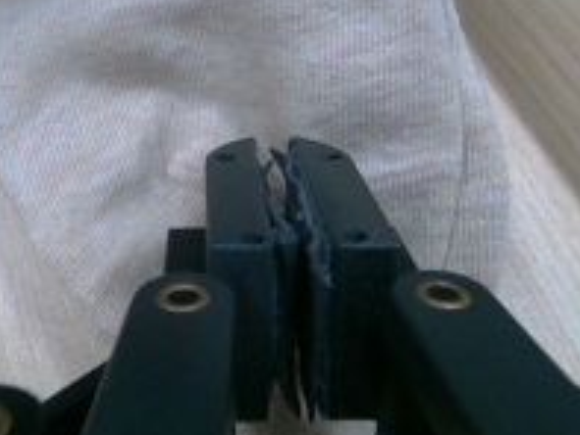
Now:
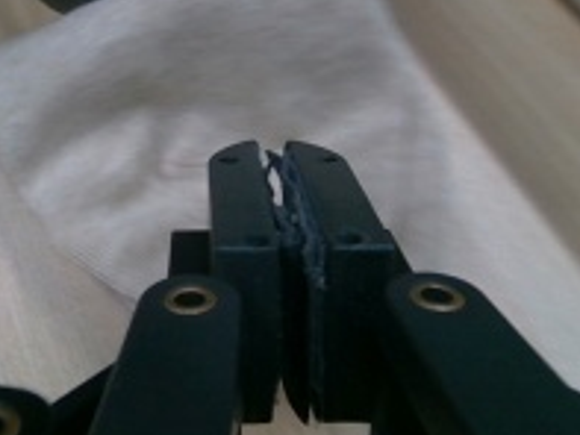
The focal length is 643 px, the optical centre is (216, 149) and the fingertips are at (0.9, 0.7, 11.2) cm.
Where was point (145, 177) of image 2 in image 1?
[147, 175]
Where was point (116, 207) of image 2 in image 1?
[110, 205]
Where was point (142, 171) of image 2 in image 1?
[144, 167]
